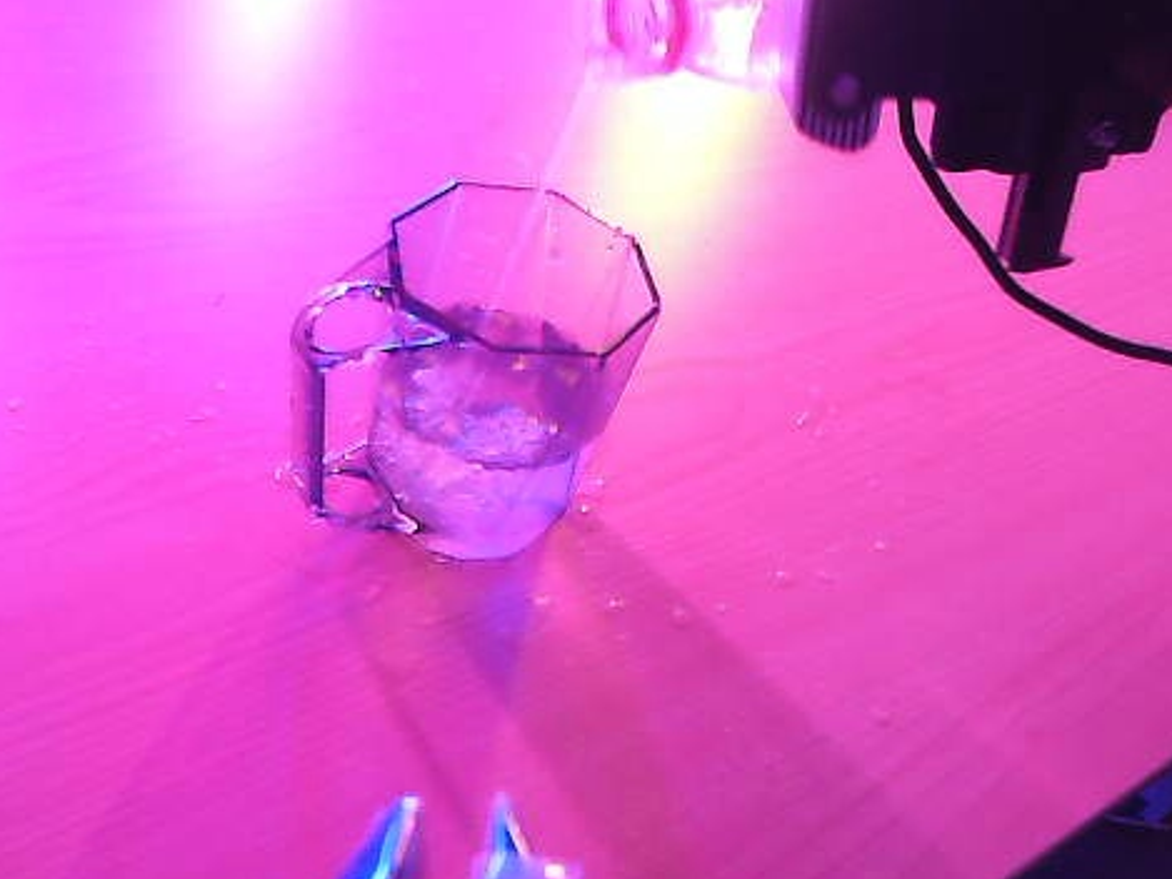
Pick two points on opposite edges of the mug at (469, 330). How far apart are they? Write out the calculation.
Actual span ≈ 12.3 cm
Edges: (377, 524), (539, 187)
Span in the image = √((539 − 377)² + (524 − 187)²) = 374 px
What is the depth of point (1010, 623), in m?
0.420
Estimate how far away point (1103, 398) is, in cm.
53.8
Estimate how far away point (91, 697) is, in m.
0.316
